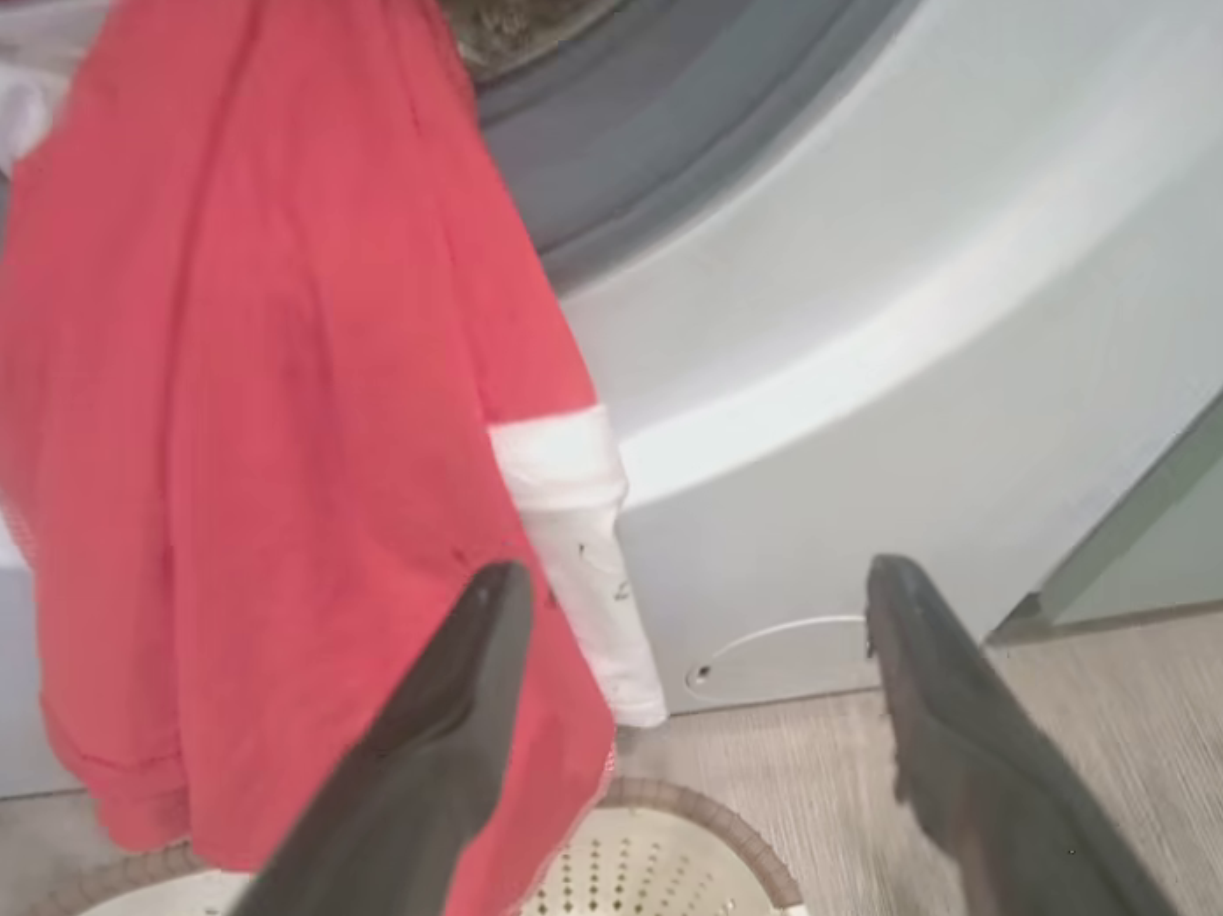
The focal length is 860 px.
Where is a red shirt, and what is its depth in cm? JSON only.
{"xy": [253, 400], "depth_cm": 19.5}
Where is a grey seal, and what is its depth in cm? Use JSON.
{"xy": [692, 102], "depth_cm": 18.4}
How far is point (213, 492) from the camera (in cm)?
19.9
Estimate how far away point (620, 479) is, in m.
0.22
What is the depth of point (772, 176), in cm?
20.5
